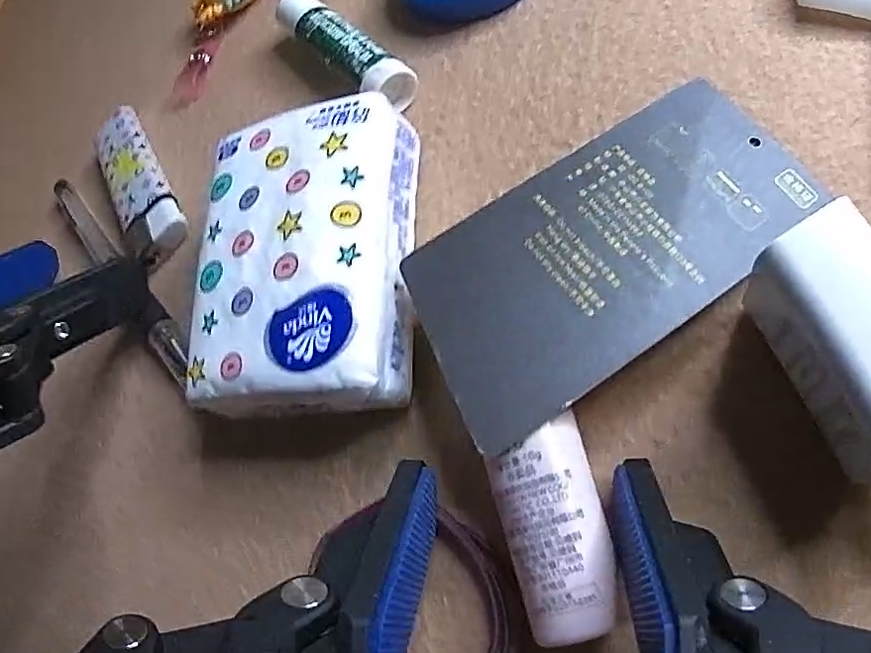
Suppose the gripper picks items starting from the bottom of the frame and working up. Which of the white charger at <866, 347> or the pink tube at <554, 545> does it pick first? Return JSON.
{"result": "the pink tube"}
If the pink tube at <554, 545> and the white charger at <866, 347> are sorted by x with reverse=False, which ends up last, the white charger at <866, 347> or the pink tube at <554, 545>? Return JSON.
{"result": "the white charger"}
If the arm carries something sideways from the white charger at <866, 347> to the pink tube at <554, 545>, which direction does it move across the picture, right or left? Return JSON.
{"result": "left"}
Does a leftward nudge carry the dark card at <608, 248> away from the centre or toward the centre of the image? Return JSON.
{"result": "toward the centre"}
